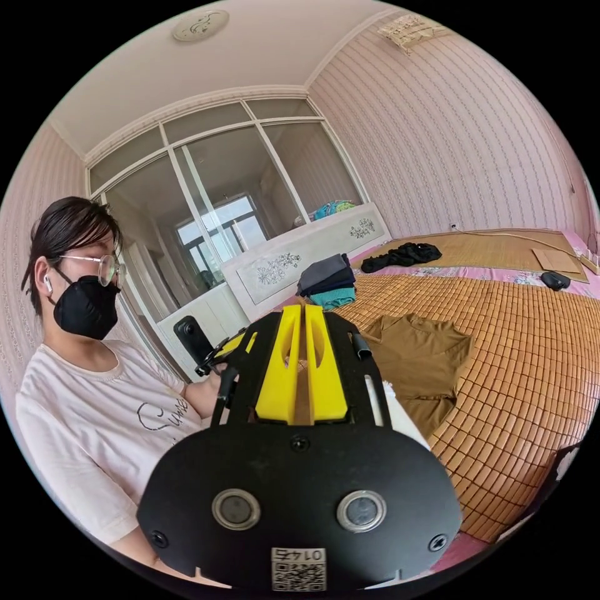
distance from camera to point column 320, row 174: 2.06 m
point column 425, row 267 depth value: 0.85 m
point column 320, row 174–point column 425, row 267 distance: 2.07 m
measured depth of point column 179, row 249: 2.63 m
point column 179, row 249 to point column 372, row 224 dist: 3.11 m
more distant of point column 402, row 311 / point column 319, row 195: Point column 319, row 195
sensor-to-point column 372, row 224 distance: 1.71 m
